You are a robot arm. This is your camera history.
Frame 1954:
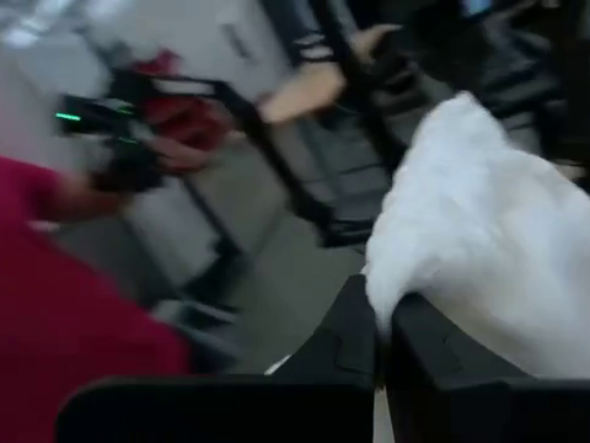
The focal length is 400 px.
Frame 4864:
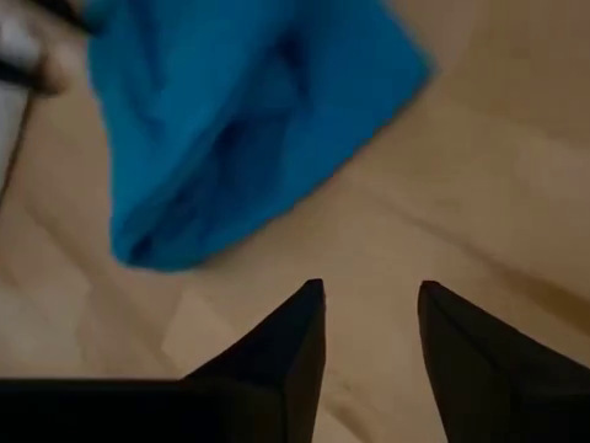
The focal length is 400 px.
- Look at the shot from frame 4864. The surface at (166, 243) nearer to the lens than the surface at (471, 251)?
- no
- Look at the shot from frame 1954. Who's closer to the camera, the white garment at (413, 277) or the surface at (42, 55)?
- the white garment at (413, 277)
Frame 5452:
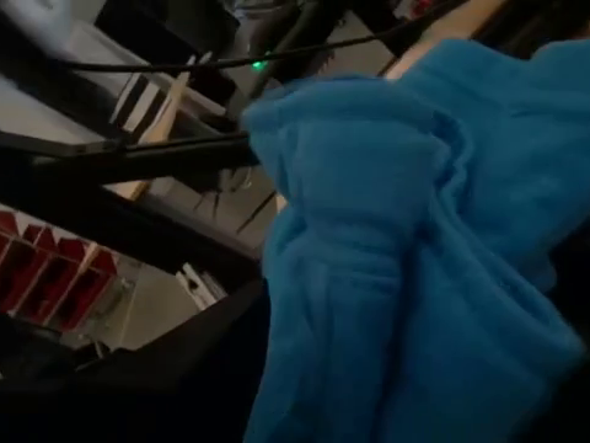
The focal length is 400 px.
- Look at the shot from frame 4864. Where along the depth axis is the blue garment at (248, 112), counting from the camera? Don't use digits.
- eighteen centimetres
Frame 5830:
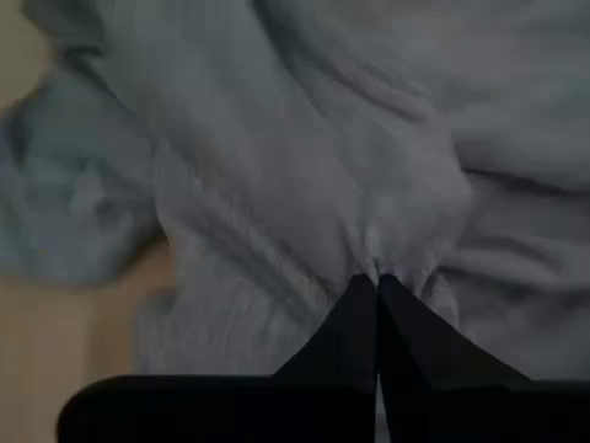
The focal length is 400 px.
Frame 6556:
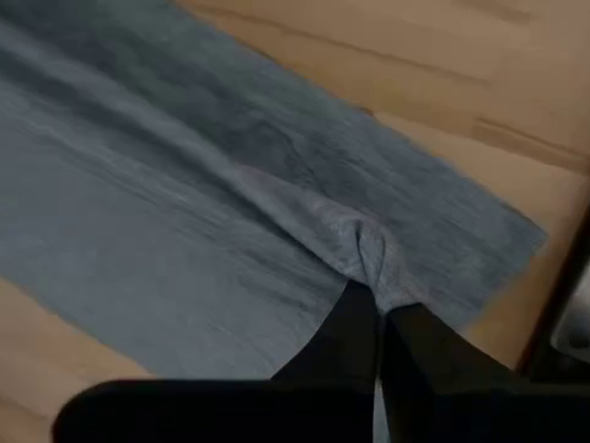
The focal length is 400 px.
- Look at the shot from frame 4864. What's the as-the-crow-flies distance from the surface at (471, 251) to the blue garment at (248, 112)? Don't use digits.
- eleven centimetres
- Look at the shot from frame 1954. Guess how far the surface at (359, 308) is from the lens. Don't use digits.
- eight centimetres
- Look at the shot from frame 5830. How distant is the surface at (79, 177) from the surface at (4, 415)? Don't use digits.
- ten centimetres
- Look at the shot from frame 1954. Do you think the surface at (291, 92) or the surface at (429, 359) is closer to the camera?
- the surface at (429, 359)
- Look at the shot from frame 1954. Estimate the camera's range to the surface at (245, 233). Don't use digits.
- three hundred nine centimetres
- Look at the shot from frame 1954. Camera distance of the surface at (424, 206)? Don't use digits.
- ten centimetres
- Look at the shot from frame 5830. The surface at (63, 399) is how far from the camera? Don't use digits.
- seventeen centimetres
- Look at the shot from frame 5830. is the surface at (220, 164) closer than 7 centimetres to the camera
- no
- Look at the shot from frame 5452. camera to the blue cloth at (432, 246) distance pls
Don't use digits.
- eight centimetres
